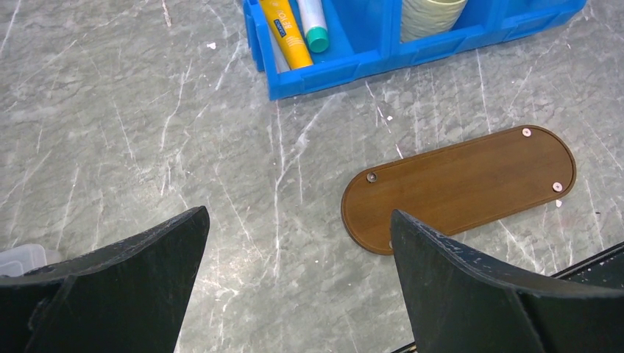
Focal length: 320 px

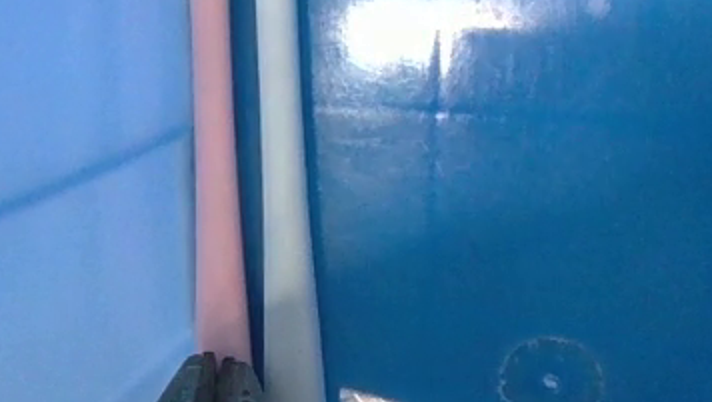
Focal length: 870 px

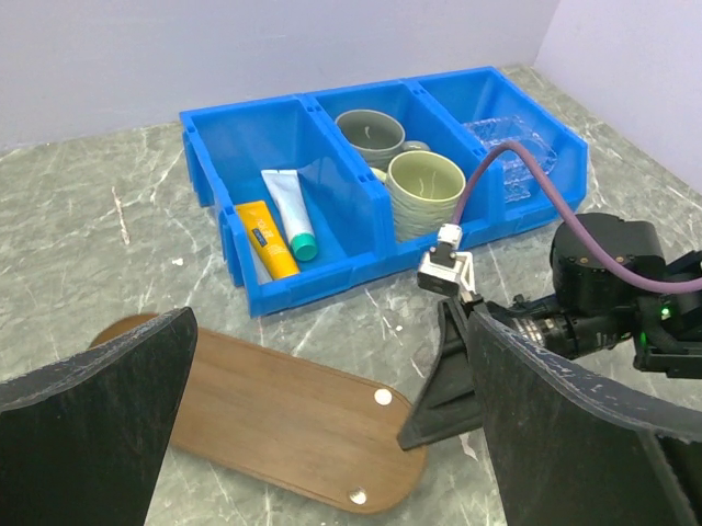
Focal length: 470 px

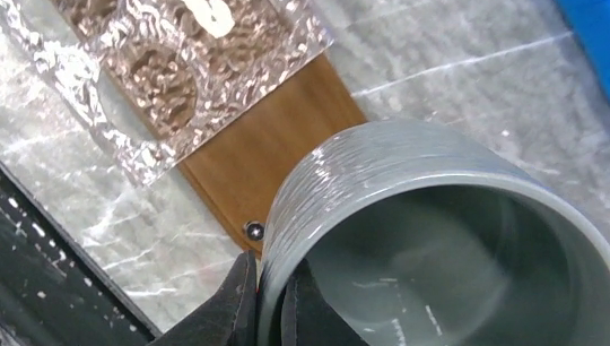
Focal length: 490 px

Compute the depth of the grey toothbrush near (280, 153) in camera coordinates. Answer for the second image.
around 0.141 m
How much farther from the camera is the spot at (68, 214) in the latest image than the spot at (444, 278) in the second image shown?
0.151 m
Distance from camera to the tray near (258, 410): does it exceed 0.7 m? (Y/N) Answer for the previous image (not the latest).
N
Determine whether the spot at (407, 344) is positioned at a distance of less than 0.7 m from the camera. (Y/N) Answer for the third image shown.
Y
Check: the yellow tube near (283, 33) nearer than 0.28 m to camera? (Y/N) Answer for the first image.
N
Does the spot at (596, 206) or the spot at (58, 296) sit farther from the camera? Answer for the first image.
the spot at (596, 206)
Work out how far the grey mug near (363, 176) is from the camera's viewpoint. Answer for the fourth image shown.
around 0.121 m
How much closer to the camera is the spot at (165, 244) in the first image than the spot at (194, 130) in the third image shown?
0.411 m
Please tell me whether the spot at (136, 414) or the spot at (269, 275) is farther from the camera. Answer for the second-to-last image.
the spot at (269, 275)
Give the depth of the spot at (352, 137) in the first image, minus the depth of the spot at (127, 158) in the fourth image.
0.221 m
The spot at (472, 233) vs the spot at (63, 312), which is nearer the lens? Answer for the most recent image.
the spot at (472, 233)
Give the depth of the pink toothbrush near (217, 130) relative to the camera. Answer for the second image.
around 0.143 m
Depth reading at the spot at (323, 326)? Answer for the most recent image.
around 0.087 m
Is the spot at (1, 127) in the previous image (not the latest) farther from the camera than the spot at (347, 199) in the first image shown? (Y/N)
Y
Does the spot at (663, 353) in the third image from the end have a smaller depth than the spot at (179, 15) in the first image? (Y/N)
Y
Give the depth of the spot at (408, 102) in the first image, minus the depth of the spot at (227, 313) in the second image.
0.280 m
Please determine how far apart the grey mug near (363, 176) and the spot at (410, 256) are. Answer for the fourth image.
around 0.075 m
